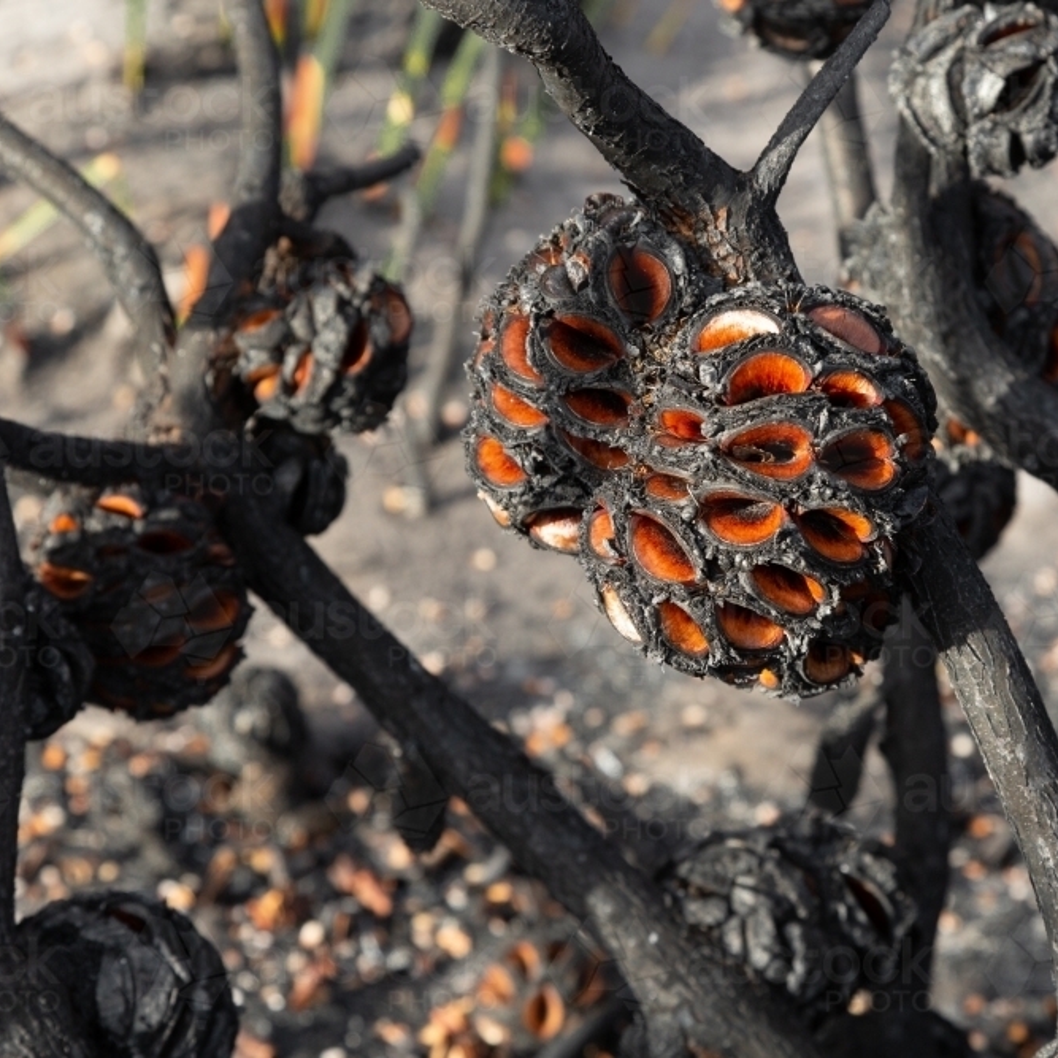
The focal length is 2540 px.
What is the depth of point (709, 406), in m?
0.425
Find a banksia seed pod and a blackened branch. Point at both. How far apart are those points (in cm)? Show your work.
Banksia seed pod: pixel (701, 448), depth ~ 42.3 cm
Blackened branch: pixel (1027, 779), depth ~ 46.3 cm
Offset across the image ~ 8.4 cm
Depth offset = 46.3 - 42.3 = 4.0 cm
Straight-line distance = sqrt(offset across the image**2 + depth offset**2) = sqrt(8.4**2 + 4.0**2) = 9.3 cm
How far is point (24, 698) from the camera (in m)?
0.488
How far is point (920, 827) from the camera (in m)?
0.644
